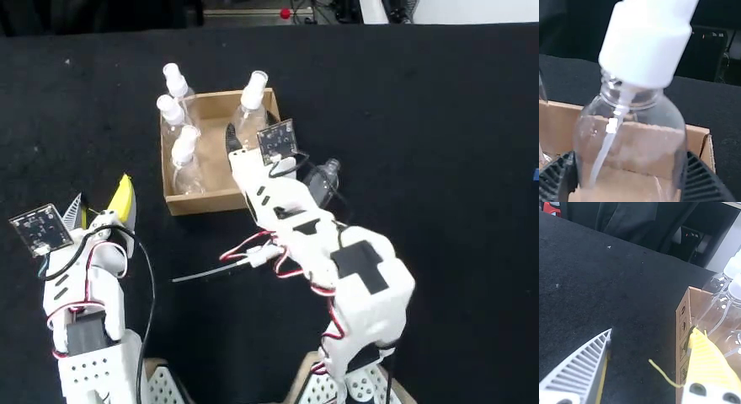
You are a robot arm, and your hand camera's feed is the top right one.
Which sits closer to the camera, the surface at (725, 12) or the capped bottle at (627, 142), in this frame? The capped bottle at (627, 142)
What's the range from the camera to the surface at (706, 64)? Approximately 165.9 cm
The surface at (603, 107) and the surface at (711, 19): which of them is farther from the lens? The surface at (711, 19)
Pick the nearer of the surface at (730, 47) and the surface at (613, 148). The surface at (613, 148)
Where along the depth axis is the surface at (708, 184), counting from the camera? Approximately 10.1 cm
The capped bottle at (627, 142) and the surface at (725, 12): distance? Approximately 166.2 cm
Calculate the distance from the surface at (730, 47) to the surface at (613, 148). Approximately 176.0 cm
